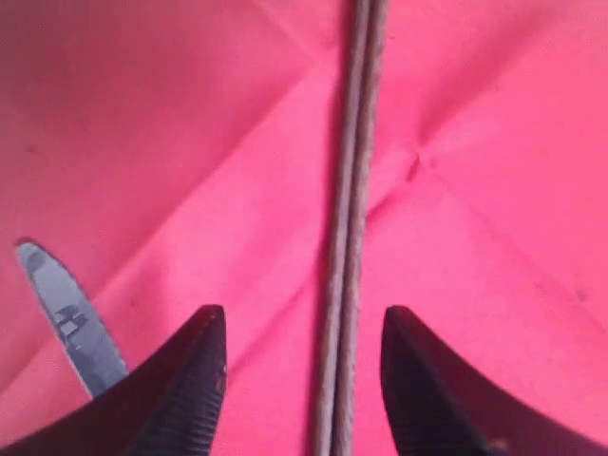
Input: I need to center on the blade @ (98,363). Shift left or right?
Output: Left
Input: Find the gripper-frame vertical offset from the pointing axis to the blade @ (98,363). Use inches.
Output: Down by 1.7 in
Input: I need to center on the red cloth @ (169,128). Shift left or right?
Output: Left
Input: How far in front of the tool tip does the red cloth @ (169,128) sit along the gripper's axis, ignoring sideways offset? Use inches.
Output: ~2.5 in
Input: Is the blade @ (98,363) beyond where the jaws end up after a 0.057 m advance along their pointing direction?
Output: Nope
